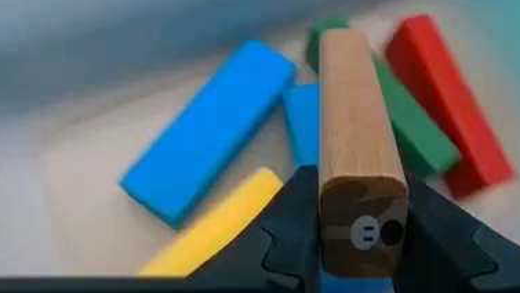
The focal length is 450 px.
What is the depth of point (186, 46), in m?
0.172
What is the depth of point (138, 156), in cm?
16.7
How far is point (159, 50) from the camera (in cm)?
16.5
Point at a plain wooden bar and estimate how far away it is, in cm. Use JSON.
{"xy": [349, 112], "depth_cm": 10.3}
